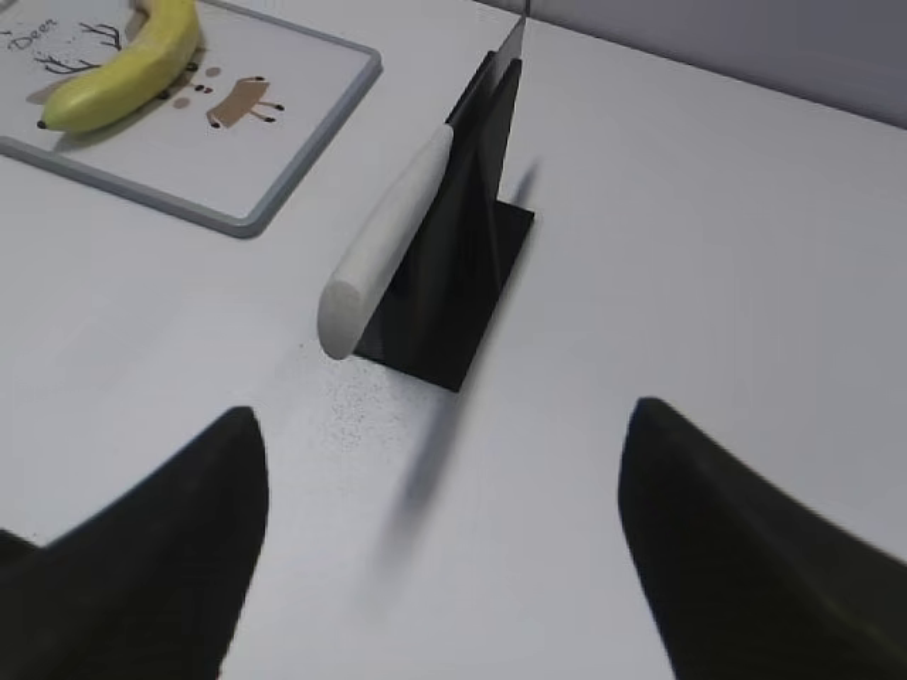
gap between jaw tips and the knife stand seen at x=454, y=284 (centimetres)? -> 30.5 cm
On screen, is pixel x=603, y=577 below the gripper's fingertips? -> yes
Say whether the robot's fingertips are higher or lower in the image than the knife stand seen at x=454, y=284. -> lower
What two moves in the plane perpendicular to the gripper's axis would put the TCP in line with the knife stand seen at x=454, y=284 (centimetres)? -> right 0.8 cm, down 8.5 cm
